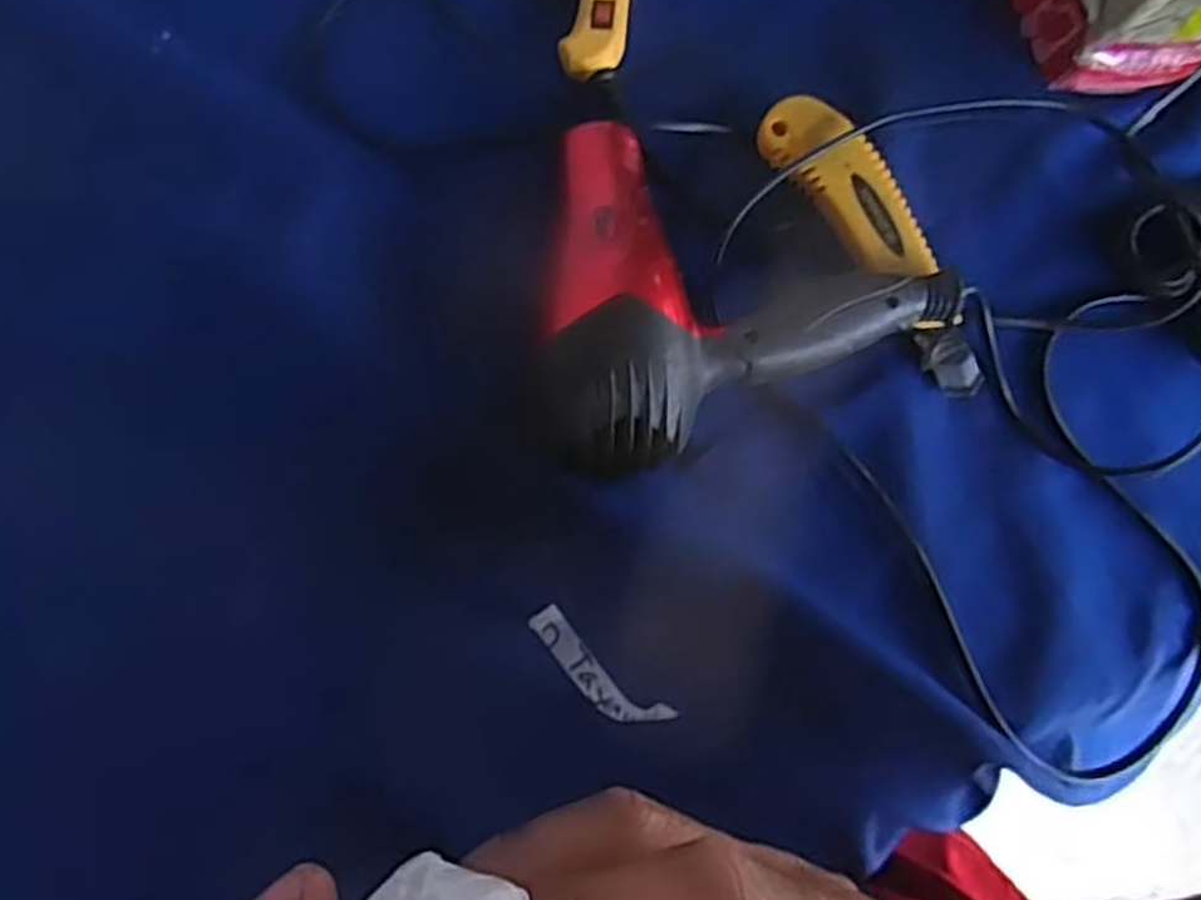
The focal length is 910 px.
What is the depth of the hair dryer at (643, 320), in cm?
38.1
